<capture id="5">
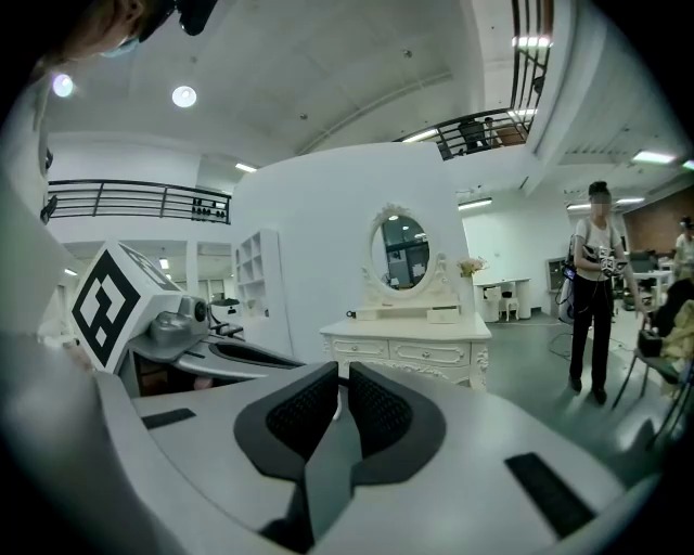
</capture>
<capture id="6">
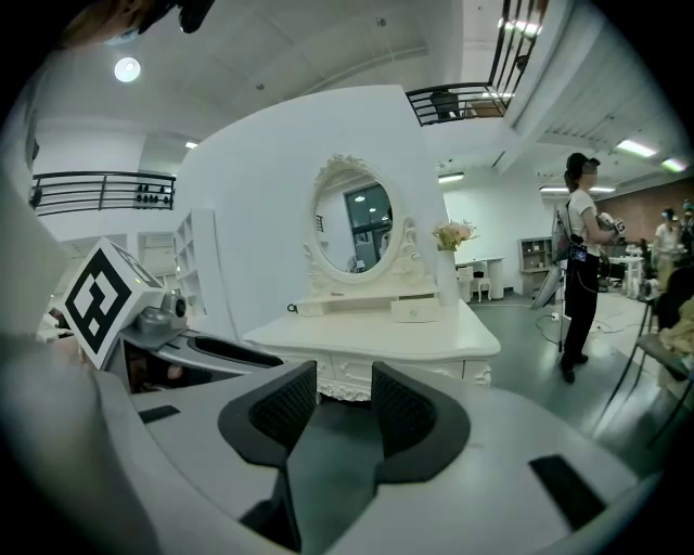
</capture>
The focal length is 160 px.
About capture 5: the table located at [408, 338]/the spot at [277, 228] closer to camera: the table located at [408, 338]
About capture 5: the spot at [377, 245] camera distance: 1.30 m
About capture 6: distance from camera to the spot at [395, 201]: 0.70 m
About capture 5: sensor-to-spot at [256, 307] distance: 2.14 m
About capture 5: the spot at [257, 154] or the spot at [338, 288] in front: the spot at [338, 288]
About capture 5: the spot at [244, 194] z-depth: 2.63 m
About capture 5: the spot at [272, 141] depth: 2.38 m
